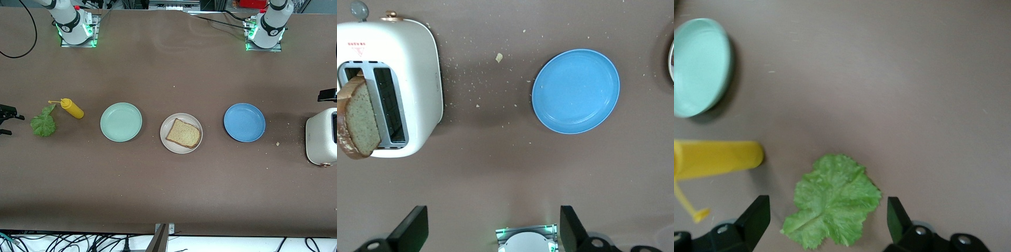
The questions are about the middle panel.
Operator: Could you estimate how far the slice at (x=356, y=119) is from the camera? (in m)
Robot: 0.316 m.
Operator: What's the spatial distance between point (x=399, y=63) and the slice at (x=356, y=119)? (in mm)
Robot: 101 mm.
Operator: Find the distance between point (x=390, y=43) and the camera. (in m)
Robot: 0.322 m.
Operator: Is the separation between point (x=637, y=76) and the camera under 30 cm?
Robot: No.
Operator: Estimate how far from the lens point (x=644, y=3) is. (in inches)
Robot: 17.5 in.
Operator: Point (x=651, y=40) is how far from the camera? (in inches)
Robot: 18.7 in.
